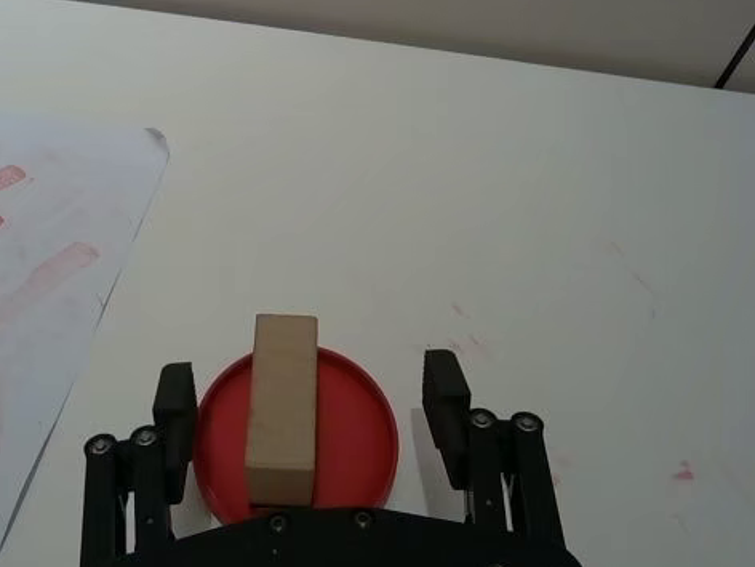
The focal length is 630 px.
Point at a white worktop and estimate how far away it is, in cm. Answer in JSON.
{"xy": [549, 201], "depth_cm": 27.4}
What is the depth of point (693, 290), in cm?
25.8
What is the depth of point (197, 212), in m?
0.260
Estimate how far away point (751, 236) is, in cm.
27.3
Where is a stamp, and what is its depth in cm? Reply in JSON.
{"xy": [283, 391], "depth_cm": 17.5}
